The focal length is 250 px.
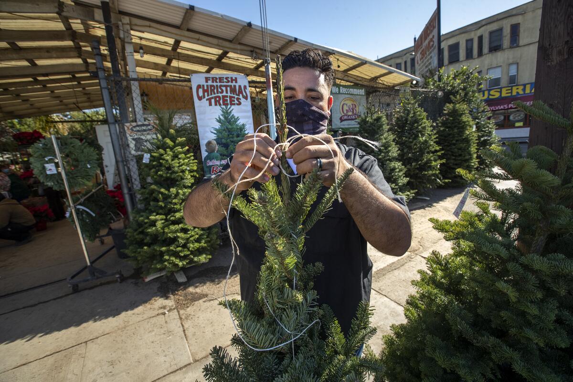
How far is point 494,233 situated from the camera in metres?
1.47

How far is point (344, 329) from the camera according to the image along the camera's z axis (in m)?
1.69

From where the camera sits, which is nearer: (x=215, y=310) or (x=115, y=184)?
(x=215, y=310)

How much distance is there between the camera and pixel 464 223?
1.72 meters

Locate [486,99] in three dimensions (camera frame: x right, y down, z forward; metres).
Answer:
(19.56, -8.98, 24.70)

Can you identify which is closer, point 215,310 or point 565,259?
point 565,259

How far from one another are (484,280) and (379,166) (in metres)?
5.94

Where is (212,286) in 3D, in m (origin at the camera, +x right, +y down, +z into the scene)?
(-1.22, 1.57, 4.17)

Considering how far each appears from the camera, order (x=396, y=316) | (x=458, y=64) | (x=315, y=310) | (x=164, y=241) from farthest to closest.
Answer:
1. (x=458, y=64)
2. (x=164, y=241)
3. (x=396, y=316)
4. (x=315, y=310)

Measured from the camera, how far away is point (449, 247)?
4902 millimetres

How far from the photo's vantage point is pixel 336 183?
2.87ft

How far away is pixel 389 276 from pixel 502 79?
97.7 feet

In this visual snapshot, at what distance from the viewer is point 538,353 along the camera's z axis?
3.87ft

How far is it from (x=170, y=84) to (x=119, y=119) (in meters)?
5.13

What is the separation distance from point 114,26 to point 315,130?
5801 millimetres

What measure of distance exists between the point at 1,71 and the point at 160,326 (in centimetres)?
861

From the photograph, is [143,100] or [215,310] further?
[143,100]

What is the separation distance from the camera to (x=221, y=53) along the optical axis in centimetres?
755

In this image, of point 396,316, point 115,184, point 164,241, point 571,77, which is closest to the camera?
point 571,77

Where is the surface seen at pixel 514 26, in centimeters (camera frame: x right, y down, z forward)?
(2059, -1493, 2289)

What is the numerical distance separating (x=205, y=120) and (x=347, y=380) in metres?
4.85

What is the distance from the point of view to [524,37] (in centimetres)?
2242

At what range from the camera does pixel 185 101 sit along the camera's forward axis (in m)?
9.15
